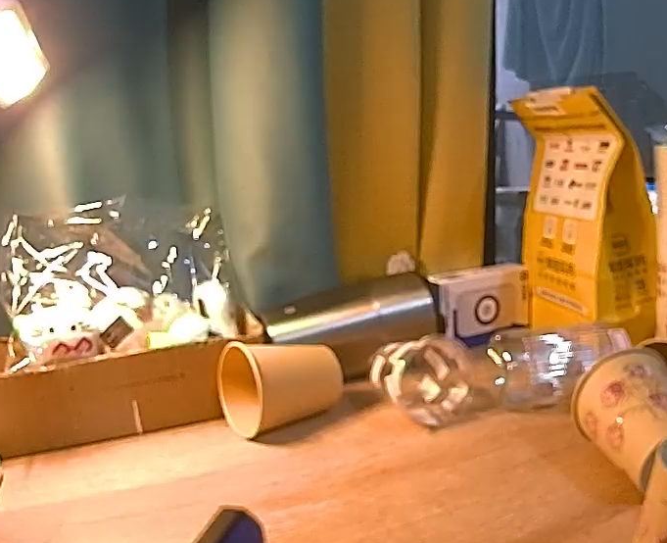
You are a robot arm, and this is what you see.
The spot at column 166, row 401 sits 45.1 cm from the camera.
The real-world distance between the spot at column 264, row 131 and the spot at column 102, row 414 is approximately 26.0 cm.
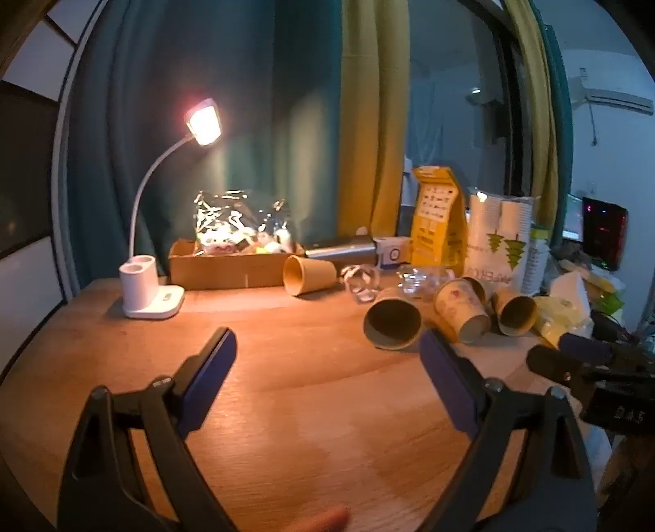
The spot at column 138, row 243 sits 39.4 cm from the camera.
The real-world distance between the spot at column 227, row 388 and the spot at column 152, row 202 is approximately 39.8 cm.
